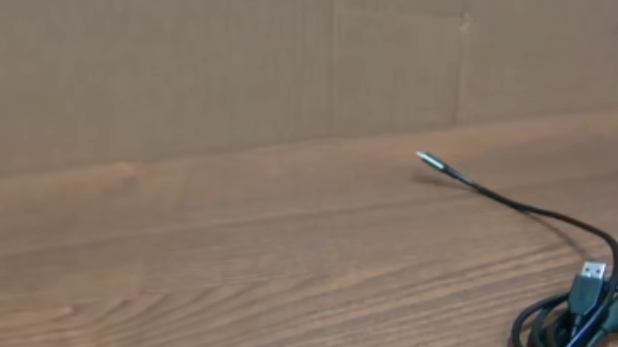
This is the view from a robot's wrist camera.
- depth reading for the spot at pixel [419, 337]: 348 mm
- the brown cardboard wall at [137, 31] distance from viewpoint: 558 mm
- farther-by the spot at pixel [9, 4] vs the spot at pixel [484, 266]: 109 mm
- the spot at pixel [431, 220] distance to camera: 477 mm
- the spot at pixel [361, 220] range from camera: 480 mm
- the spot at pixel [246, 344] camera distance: 343 mm
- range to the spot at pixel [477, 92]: 664 mm
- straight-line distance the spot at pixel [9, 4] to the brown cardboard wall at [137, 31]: 123 mm
